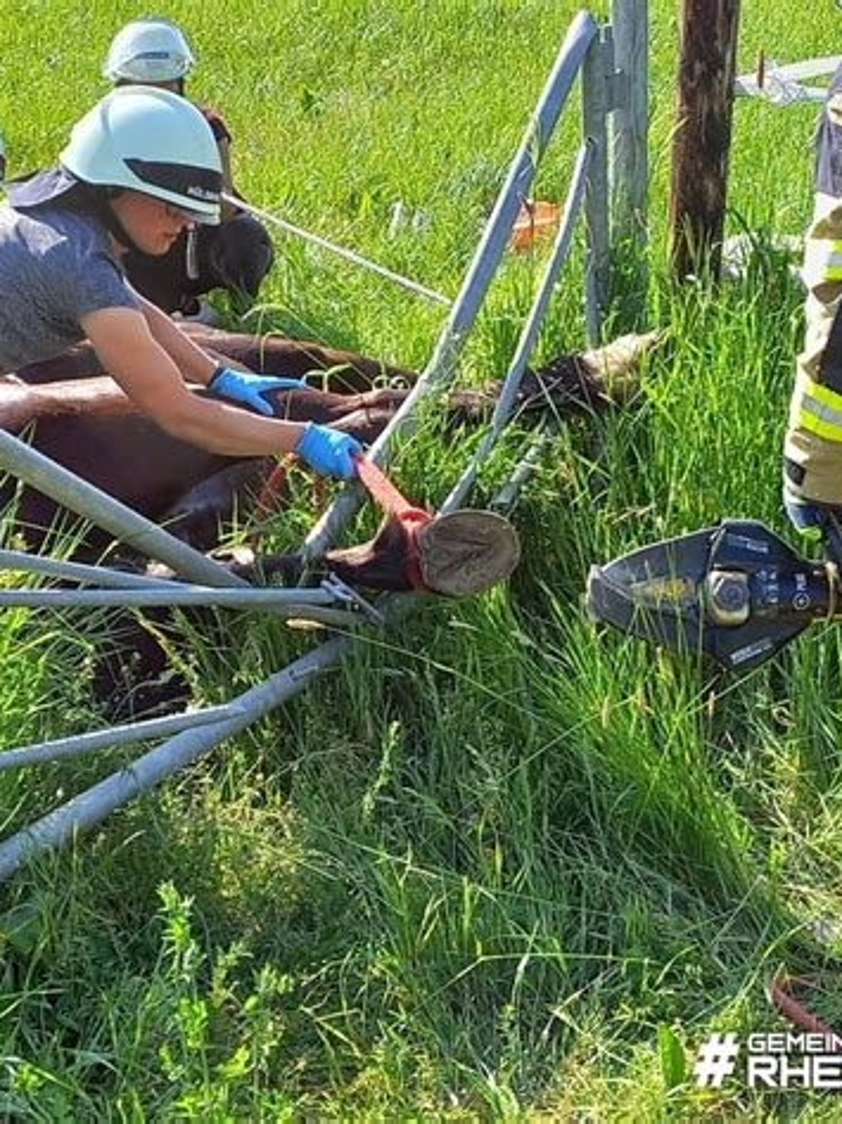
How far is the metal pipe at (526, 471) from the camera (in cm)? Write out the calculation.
Opposite edges: (555, 423), (497, 510)
Actual size ≈ 23.8 cm
Size in pixels = √((555 - 497)² + (510 - 423)²) = 105 px
Focal length ≈ 1510 px
Depth = focal length × actual size / size in pixels = 1510 × 23.8 / 105 = 342.3 cm
